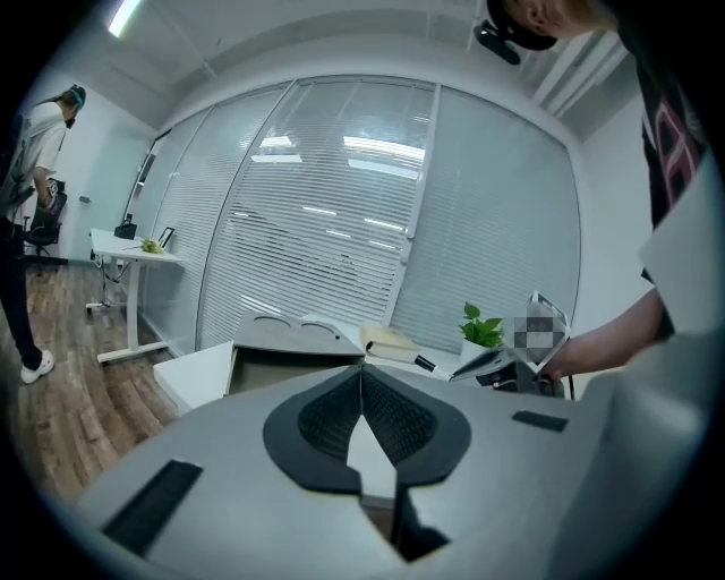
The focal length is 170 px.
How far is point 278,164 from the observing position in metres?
0.784

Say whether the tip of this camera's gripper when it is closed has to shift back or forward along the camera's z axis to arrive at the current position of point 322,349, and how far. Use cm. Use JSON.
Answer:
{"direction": "forward", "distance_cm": 19.4}

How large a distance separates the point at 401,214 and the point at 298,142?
0.747 meters

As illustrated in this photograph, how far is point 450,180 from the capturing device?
0.687m

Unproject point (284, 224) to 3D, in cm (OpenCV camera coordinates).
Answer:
(-37.4, -30.7, 77.0)

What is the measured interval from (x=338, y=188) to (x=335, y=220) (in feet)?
0.541

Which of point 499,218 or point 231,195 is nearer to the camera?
point 499,218

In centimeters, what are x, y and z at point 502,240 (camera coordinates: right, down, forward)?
(66.3, -22.0, 65.6)

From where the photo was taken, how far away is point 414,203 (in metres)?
0.700

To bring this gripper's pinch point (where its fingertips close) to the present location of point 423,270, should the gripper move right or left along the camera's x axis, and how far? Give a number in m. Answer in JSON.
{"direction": "right", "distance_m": 0.254}

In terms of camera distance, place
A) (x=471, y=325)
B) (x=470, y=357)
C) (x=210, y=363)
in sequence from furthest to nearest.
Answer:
(x=471, y=325) → (x=470, y=357) → (x=210, y=363)

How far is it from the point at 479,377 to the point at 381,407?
0.211m

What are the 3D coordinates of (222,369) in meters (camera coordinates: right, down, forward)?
(-0.210, 0.125, 0.202)

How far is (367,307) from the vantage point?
0.721 metres

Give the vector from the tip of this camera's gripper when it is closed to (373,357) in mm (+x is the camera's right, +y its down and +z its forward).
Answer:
(25, 142, 344)

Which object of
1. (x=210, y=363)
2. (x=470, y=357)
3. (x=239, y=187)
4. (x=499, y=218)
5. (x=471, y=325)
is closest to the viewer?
(x=210, y=363)

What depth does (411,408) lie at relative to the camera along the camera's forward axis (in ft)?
0.214

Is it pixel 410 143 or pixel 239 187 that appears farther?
pixel 239 187

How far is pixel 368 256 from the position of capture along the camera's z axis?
0.722 metres

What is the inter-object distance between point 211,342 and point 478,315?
1.381 metres

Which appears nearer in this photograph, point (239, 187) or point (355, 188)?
point (355, 188)

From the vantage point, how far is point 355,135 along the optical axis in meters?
0.739

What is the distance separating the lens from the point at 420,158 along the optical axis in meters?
0.700

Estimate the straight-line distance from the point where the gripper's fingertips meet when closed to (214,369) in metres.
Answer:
0.251

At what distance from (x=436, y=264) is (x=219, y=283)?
115.0cm

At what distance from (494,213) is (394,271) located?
57.6cm

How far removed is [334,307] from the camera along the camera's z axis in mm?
737
